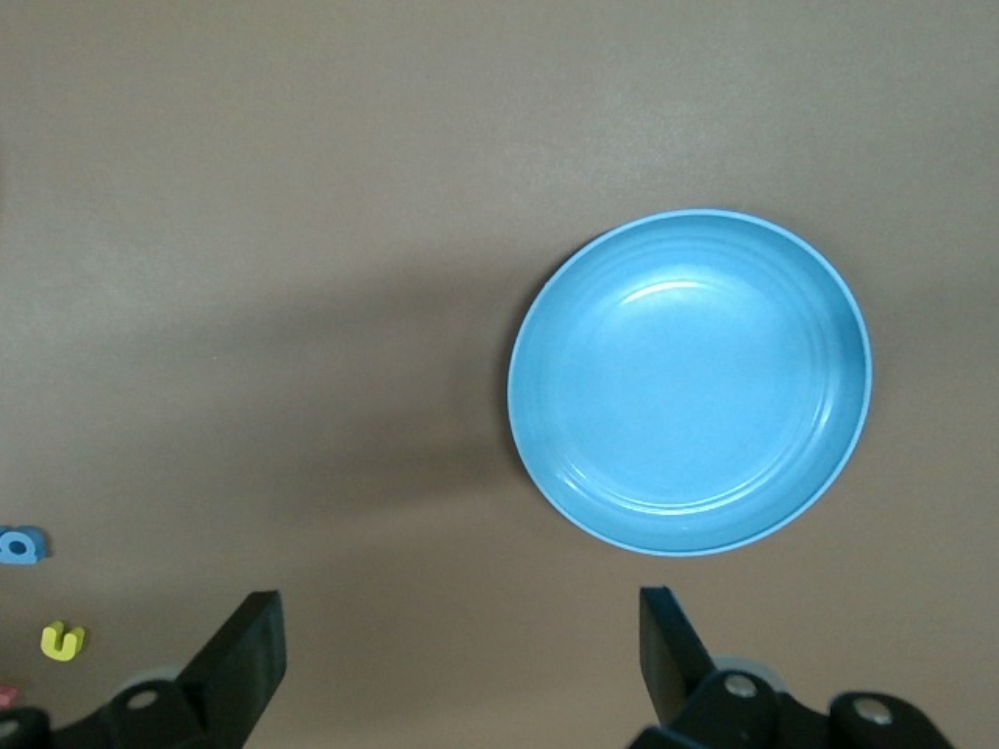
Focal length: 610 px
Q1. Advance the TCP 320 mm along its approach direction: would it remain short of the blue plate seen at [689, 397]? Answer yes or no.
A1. No.

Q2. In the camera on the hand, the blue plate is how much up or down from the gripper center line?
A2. Should be 26 mm up.

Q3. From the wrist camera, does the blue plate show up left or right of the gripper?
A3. Right, as far as I can tell.

